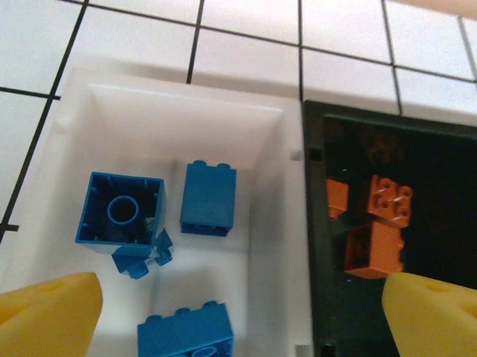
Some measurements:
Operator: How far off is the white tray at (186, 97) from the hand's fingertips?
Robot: The fingertips are 10.0 centimetres from the white tray at (186, 97).
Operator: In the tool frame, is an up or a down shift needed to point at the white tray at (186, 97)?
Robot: In gripper coordinates, pointing straight at the white tray at (186, 97) requires the gripper to move up.
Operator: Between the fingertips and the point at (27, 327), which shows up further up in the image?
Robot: The fingertips are further up in the image.
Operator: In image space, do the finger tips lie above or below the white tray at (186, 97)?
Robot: The finger tips appear below the white tray at (186, 97) in the photo.
